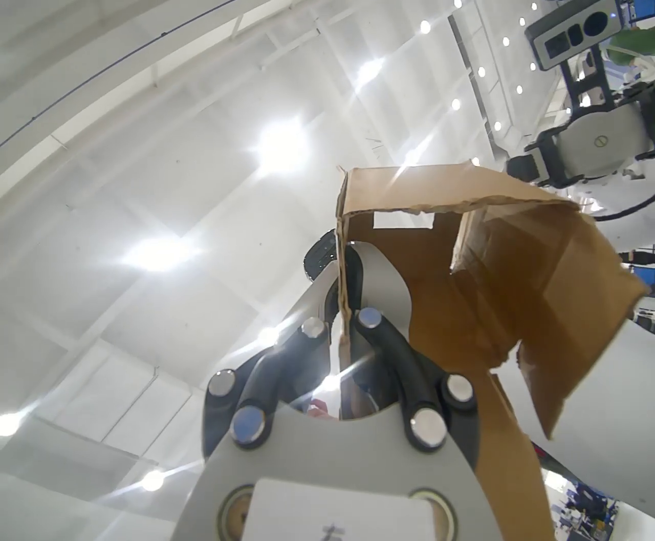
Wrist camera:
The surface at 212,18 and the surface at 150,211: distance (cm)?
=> 263.7 centimeters
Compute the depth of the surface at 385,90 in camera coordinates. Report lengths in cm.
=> 405.7 centimeters
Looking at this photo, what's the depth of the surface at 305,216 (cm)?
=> 398.6 centimeters
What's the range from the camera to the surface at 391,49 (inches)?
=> 157.1 inches
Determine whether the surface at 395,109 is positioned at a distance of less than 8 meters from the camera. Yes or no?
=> yes
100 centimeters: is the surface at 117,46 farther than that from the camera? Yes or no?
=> yes
